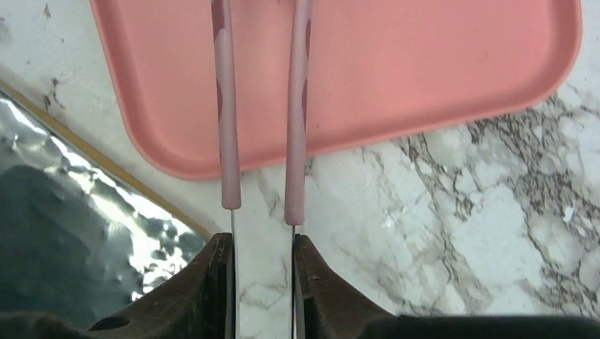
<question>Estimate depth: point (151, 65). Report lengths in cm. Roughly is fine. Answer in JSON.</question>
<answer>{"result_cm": 20}</answer>
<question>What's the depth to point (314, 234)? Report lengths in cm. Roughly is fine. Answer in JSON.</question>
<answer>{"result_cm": 22}</answer>
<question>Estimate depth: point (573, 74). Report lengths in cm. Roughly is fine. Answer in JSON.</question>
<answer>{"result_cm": 22}</answer>
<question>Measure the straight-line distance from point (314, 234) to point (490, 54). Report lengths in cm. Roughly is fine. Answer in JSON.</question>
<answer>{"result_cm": 13}</answer>
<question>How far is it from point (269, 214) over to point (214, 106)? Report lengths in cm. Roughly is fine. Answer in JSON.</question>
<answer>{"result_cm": 6}</answer>
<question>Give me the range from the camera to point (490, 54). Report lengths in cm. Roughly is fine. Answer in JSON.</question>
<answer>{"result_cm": 21}</answer>
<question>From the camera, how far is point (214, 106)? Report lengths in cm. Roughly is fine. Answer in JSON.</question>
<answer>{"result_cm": 21}</answer>
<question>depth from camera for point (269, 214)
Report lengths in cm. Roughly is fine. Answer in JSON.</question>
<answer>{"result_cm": 22}</answer>
